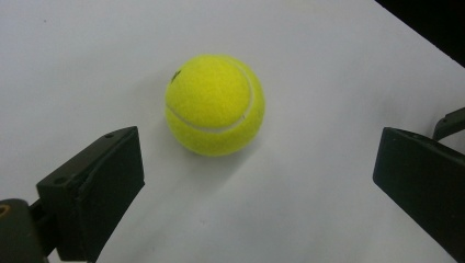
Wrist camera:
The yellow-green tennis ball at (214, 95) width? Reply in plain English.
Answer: Around 59 mm across.
